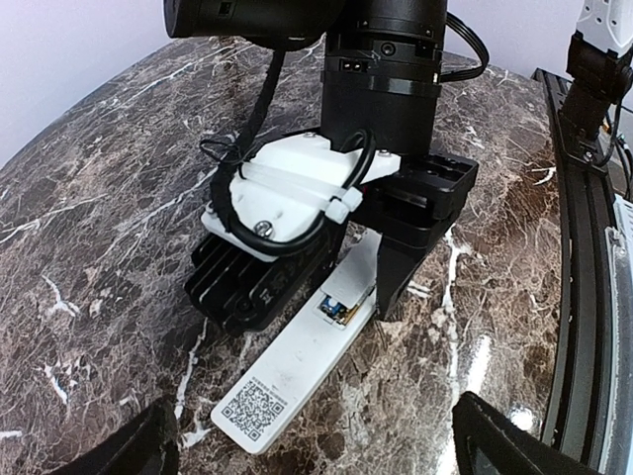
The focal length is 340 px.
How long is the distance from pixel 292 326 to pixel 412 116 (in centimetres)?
13.3

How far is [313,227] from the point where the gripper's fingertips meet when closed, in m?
0.061

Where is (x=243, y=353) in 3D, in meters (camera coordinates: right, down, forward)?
(-0.041, 0.074, 0.207)

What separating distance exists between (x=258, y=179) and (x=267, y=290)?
0.138ft

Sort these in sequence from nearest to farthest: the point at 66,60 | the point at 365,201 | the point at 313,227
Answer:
the point at 313,227 < the point at 365,201 < the point at 66,60

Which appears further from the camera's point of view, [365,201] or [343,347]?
[343,347]

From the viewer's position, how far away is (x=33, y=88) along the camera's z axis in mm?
390

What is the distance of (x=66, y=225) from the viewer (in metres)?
0.283

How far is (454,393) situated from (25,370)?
319 mm

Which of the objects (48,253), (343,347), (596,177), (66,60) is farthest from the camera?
(66,60)

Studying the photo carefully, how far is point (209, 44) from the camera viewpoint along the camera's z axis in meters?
0.549

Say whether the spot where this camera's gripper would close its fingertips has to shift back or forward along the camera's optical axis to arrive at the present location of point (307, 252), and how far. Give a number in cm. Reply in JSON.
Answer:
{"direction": "forward", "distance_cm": 2.6}

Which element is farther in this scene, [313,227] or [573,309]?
[573,309]

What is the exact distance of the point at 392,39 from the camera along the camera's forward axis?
12.1cm

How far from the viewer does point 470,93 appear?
0.404 metres

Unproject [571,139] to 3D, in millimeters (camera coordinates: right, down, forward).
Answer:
(335, -127, 329)

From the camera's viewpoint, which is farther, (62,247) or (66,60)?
(66,60)

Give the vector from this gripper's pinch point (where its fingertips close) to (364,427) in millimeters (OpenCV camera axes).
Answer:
(30, 56, 84)

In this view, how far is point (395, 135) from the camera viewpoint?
14.0cm

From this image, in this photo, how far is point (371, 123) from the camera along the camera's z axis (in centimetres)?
13.9

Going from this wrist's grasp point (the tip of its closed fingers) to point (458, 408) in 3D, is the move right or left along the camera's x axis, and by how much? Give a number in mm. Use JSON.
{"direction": "right", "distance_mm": 44}

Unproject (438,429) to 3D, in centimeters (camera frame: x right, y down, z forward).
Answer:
(7.8, 11.4, 17.1)

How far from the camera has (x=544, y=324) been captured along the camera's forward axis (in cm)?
20.5

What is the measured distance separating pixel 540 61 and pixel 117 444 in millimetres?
756

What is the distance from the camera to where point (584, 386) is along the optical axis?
0.560ft

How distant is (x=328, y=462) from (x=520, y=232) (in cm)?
23.8

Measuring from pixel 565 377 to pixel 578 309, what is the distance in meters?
0.062
